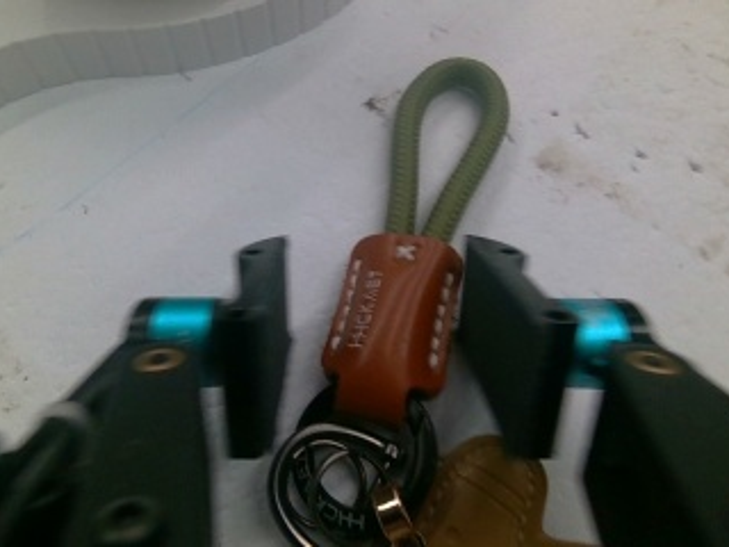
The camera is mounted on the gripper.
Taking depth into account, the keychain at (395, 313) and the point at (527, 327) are 1 in apart.
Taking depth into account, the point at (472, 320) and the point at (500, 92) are 3 in apart.
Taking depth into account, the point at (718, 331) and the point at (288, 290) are 4 in apart.
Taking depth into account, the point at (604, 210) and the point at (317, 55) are 4 in apart.
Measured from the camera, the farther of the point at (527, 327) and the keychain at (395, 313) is the keychain at (395, 313).
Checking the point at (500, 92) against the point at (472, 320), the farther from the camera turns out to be the point at (500, 92).
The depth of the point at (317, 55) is 6 in.
